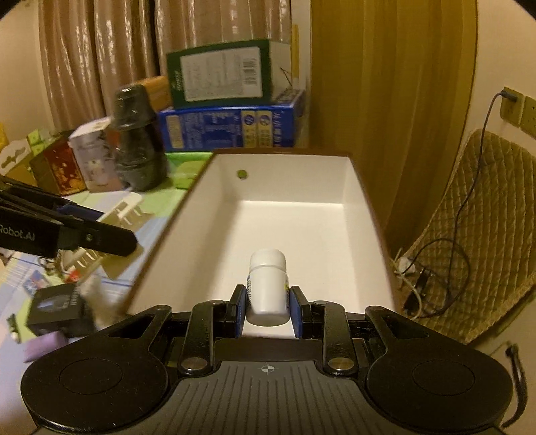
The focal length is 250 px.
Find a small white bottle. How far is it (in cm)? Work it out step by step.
Location: (267, 278)
Opposite edges: (247, 287), (287, 287)
Size in pixels = 287 − 247 = 40 px
True size ≈ 2.2 cm
Depth = focal length × true size / size in pixels = 250 × 2.2 / 40 = 13.8 cm
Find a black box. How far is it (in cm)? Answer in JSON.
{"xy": [58, 307], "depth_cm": 26.7}
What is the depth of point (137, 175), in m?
0.528
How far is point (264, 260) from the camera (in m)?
0.143
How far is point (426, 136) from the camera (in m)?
0.601
